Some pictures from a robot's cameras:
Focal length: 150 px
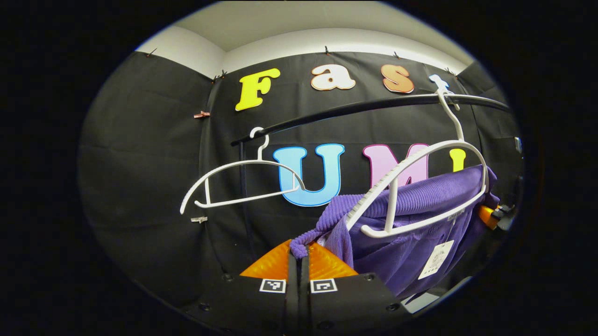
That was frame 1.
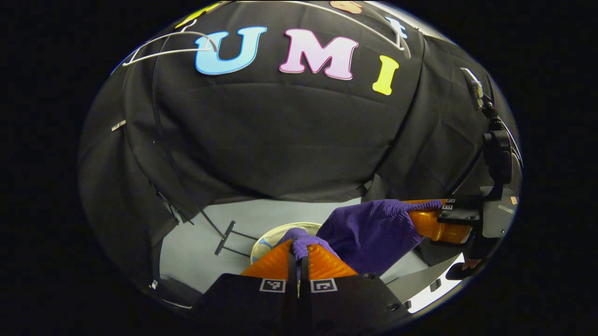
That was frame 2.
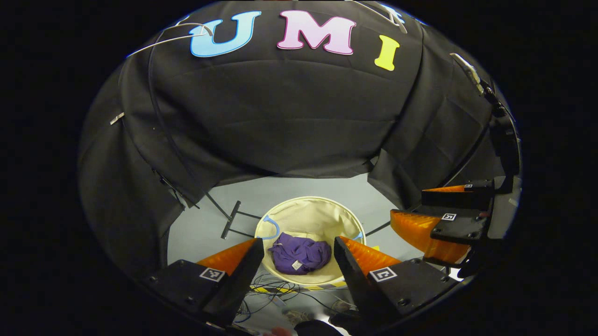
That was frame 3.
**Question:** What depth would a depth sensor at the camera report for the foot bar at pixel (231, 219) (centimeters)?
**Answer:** approx. 88.3 cm

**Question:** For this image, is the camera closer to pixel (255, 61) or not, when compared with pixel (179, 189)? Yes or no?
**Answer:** yes

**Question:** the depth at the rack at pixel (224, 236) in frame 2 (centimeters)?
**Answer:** approx. 82.9 cm

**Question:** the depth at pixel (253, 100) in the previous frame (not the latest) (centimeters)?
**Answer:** approx. 54.8 cm

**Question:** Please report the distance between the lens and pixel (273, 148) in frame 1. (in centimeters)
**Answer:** approx. 71.0 cm

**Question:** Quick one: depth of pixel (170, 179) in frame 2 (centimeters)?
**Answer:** approx. 66.9 cm

